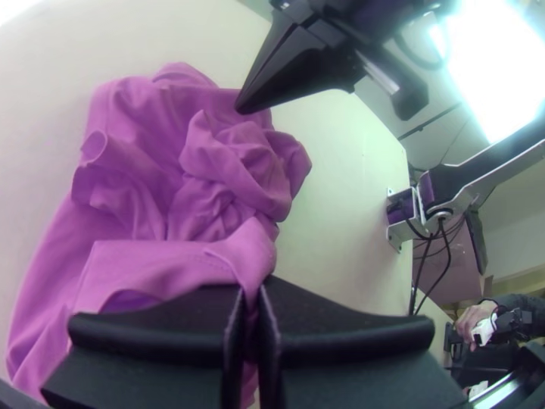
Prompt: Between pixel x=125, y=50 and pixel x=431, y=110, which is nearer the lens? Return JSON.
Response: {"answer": "pixel x=125, y=50"}

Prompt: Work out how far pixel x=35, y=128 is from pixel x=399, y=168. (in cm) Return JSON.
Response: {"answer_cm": 61.9}

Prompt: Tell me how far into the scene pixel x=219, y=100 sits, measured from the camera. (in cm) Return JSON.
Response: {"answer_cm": 22.2}

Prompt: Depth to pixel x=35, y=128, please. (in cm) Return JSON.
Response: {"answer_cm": 14.6}

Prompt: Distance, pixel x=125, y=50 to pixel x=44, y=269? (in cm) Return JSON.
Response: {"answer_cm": 24.1}

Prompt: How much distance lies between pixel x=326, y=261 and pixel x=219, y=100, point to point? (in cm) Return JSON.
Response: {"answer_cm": 21.0}

